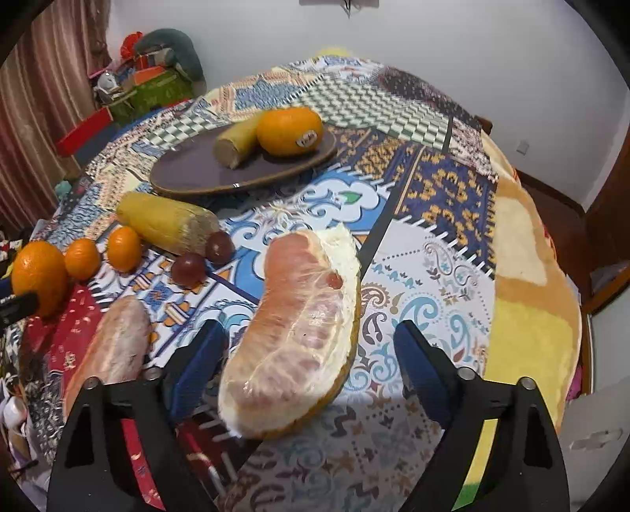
[request] How much depth separates point column 463, row 297 from the short stalk @ column 236, row 144? Use cm. Reply in plain English.
[reply] The distance from the camera to the short stalk @ column 236, row 144 minus the distance to point column 463, row 297 comes out to 6.5 cm.
[request] Distance of point column 207, row 80 from the lens? Use cm. Reply in plain English.
[reply] Point column 207, row 80 lies at roughly 121.0 cm from the camera.
[request] Would the wedge @ column 299, row 323 be more than 4.7 cm from the camera in this shot? Return a boolean.
[reply] true
[request] Camera-to-point column 349, row 273 range? Use cm. Reply in plain English.
[reply] The distance from the camera to point column 349, row 273 is 11.7 cm.
[request] What is the distance between the camera and point column 278, row 196? Use cm. Reply in plain English.
[reply] The scene depth at point column 278, row 196 is 18.4 cm.
[request] Please give distance of point column 278, row 196 from the wedge @ column 299, row 323. Use cm. Reply in plain English.
[reply] In the real scene, point column 278, row 196 and the wedge @ column 299, row 323 are separated by 11.5 cm, point to point.
[request] What's the distance between point column 321, row 134 and the short stalk @ column 236, row 144? Use cm. Reply in plain English.
[reply] Measured point to point, point column 321, row 134 and the short stalk @ column 236, row 144 are 7.7 cm apart.
[request] Compute the depth of point column 325, row 149 in camera coordinates. Use cm. Reply in plain English.
[reply] Point column 325, row 149 is at a depth of 20.3 cm.
